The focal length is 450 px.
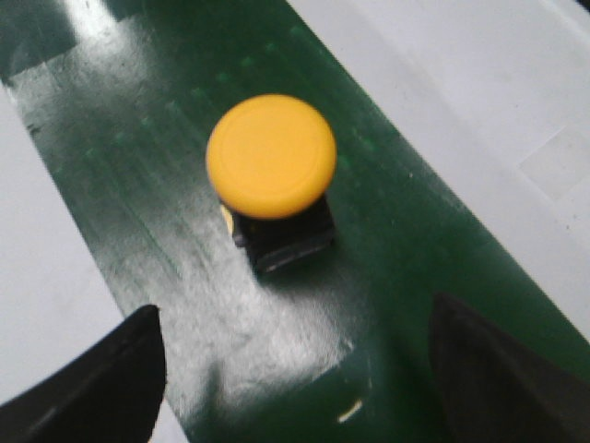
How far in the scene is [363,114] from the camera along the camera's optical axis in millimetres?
220

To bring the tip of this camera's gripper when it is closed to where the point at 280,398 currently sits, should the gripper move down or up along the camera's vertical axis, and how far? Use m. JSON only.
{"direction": "down", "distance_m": 0.040}

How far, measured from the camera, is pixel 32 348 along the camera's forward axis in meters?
0.25

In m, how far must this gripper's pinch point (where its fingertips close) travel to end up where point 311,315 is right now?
0.07

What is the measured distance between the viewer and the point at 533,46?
317mm

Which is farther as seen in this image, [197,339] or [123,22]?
[123,22]

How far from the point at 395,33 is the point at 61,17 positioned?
214mm

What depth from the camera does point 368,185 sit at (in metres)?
0.21

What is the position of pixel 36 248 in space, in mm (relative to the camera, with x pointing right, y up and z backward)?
(-153, -23, -275)

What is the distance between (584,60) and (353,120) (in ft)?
0.66

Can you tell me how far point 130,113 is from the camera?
0.22 m

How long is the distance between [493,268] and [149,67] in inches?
7.45

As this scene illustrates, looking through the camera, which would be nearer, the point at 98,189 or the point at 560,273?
the point at 98,189

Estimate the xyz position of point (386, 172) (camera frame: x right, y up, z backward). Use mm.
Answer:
(43, 18, -209)

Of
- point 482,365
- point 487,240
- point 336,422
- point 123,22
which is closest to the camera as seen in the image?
point 482,365

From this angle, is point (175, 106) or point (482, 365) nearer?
point (482, 365)

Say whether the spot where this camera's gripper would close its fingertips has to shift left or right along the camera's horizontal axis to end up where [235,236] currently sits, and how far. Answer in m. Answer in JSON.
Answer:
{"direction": "left", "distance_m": 0.024}

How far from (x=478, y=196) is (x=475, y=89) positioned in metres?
0.08

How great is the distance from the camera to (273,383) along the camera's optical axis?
0.585 ft

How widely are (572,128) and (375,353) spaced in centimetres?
21.5

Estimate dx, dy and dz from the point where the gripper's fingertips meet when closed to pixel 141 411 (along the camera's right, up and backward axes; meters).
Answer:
(-0.035, -0.011, 0.019)

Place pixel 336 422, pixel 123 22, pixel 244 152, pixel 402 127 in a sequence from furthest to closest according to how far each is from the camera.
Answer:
pixel 402 127
pixel 123 22
pixel 336 422
pixel 244 152

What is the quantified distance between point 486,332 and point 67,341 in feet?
0.77

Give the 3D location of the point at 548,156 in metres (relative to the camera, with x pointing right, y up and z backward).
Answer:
(0.161, 0.034, -0.288)

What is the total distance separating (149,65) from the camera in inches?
9.20

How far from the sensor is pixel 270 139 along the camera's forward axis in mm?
133

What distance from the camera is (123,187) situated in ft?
0.69
